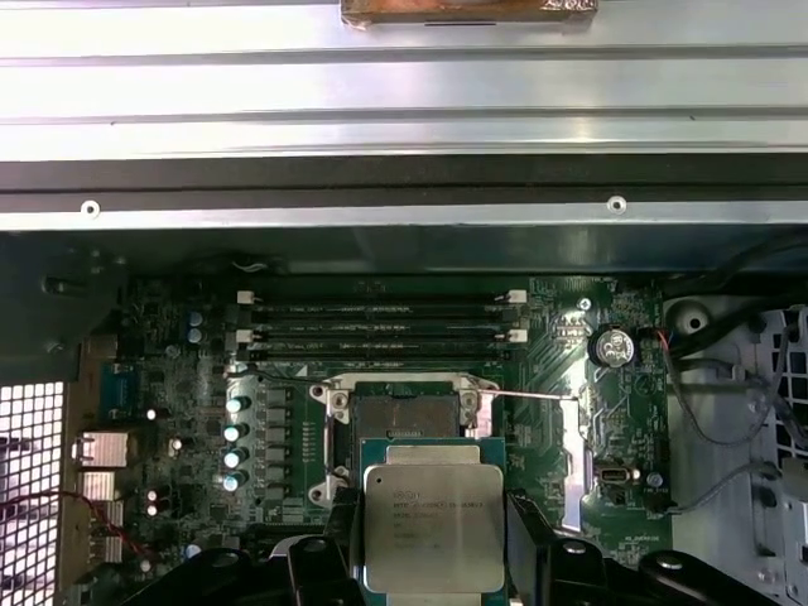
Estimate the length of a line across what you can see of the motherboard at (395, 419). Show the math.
Real span: about 29.5 cm
Edges: (101, 432), (666, 408)
Apparent span = sqrt((666 - 101)^2 + (432 - 408)^2) = 566 px
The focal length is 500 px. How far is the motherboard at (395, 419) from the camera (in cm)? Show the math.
Depth = focal length * real span / apparent span = 500 * 29.5 / 566 = 26.1 cm
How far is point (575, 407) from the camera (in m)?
0.268
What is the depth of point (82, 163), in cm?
13.1
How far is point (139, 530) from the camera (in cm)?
26.4
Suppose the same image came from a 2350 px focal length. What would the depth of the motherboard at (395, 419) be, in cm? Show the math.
Depth = focal length * real span / apparent span = 2350 * 29.5 / 566 = 122.5 cm
